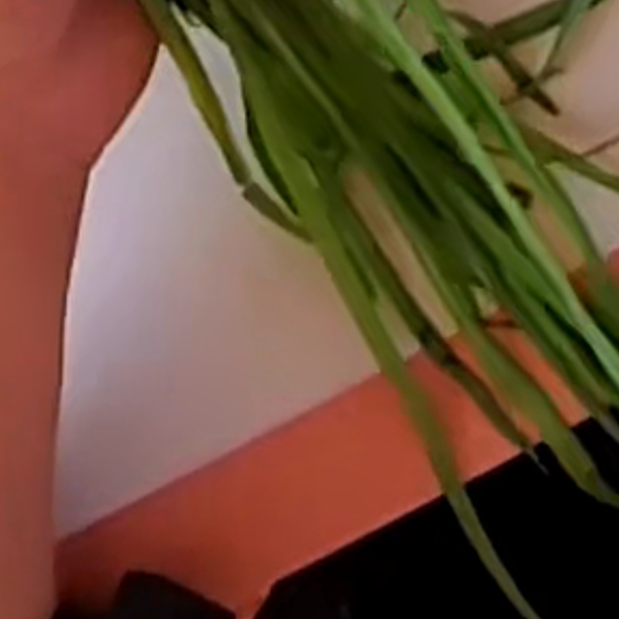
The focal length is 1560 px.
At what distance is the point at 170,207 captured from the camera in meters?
0.382

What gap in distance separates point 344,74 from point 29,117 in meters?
0.077

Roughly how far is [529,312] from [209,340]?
0.079 metres

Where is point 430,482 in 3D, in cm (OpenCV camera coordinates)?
(3.0, 4.3, 39.4)

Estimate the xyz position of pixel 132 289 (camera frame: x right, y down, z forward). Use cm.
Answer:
(-4.4, -0.5, 38.6)

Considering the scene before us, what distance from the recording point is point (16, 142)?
0.320 meters

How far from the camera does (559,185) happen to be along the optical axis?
0.371 m

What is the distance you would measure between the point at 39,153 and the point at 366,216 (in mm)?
89

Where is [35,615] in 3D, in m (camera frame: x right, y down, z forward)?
(-0.062, 0.069, 0.362)

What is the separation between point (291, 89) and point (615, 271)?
0.093 m

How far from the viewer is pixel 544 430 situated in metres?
0.391

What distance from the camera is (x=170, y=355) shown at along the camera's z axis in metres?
0.389

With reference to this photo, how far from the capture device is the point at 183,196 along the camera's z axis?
1.250ft

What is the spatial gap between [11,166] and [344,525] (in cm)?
13.3

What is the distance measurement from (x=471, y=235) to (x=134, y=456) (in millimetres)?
100

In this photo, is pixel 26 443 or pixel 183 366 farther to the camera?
pixel 183 366

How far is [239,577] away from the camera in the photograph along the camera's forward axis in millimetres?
401

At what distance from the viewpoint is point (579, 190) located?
0.379m

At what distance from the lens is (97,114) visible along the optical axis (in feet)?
1.106
